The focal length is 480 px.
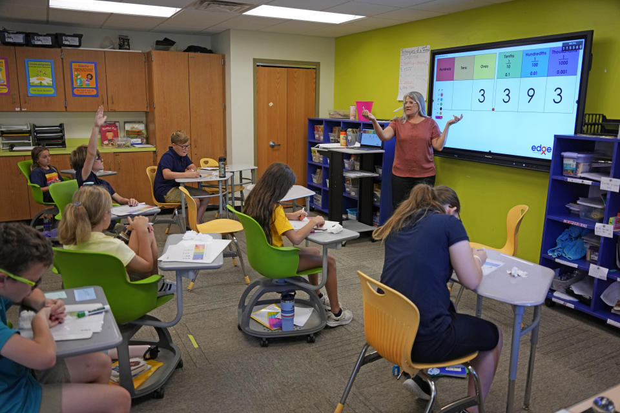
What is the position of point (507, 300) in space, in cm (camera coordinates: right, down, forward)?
(87, 41, 211)

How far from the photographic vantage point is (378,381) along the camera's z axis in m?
2.79

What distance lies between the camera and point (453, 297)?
4109 mm

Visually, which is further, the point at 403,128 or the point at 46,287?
the point at 403,128

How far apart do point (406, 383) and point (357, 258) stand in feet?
8.33

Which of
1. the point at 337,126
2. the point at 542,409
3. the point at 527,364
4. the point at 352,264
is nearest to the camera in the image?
the point at 542,409

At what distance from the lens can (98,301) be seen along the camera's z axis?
2004 mm

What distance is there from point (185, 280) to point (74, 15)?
12.6ft

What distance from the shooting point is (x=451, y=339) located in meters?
2.08

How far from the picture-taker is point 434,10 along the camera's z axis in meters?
5.14

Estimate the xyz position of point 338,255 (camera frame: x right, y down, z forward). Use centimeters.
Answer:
(31, 53, 518)

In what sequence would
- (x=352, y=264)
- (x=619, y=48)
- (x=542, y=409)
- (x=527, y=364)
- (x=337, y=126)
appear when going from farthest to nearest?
1. (x=337, y=126)
2. (x=352, y=264)
3. (x=619, y=48)
4. (x=527, y=364)
5. (x=542, y=409)

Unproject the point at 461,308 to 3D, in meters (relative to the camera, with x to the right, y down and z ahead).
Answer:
(1.22, 0.82, 3.88)

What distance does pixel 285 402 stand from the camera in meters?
2.58

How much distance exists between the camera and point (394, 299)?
1956 mm

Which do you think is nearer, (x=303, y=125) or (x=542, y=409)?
(x=542, y=409)

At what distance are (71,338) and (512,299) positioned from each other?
178 centimetres

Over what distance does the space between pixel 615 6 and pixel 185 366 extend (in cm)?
415

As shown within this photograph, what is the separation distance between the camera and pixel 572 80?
12.9 feet

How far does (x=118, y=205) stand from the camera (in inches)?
173

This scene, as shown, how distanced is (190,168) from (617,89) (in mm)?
4197

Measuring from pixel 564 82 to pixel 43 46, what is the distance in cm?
622

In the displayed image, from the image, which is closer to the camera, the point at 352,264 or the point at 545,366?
the point at 545,366
